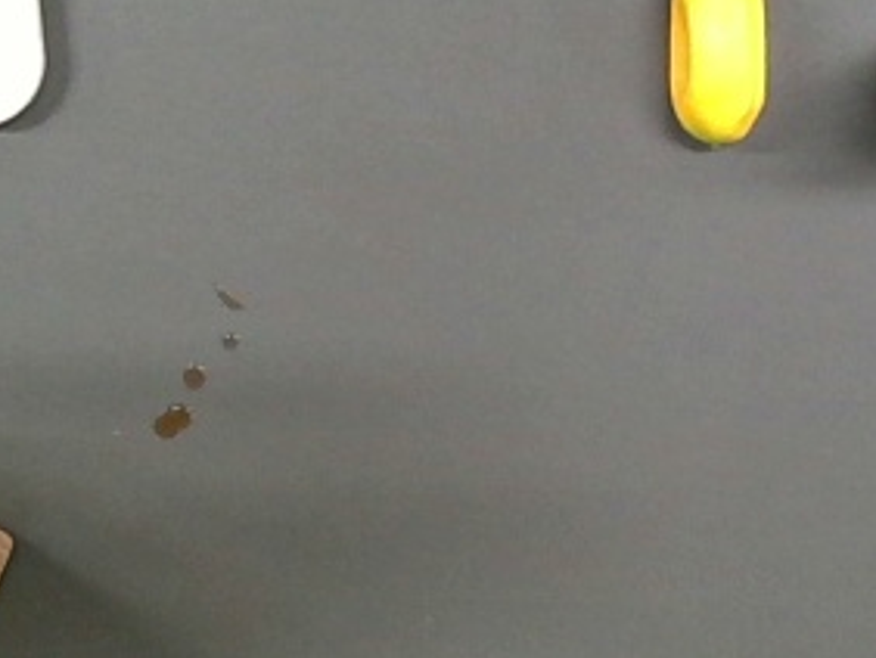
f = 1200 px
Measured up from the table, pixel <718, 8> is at 4 centimetres.
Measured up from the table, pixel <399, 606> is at 0 centimetres.
